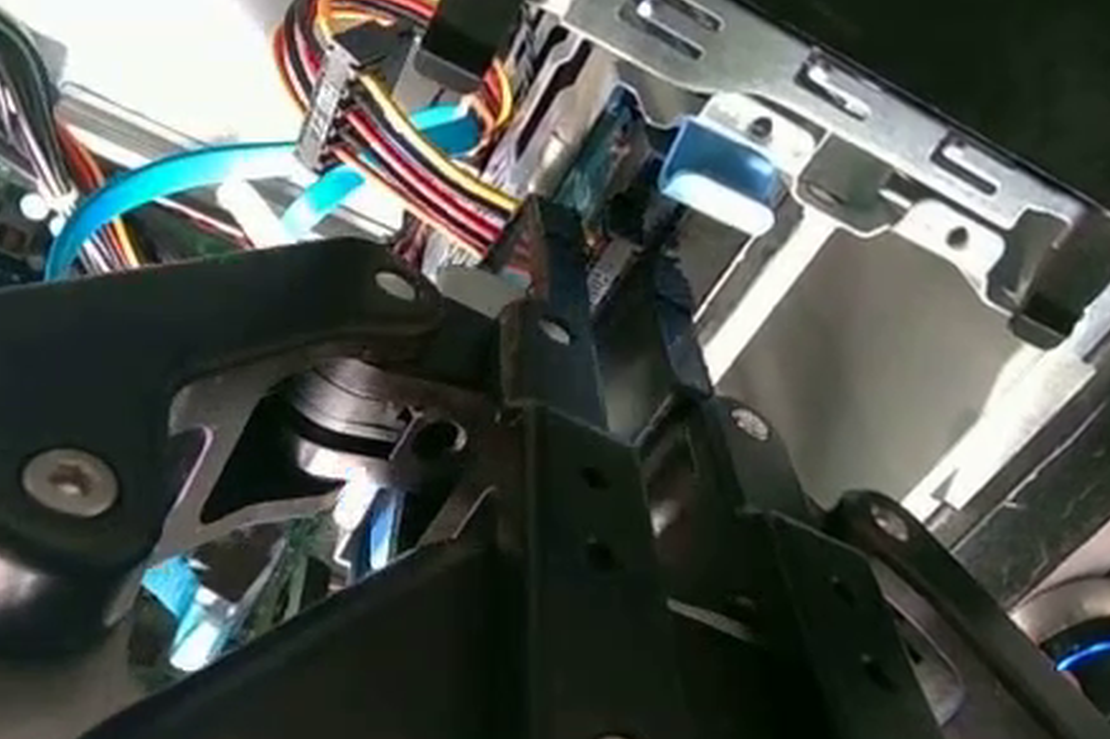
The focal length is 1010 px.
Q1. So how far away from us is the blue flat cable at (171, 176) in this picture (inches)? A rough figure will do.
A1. 7 in

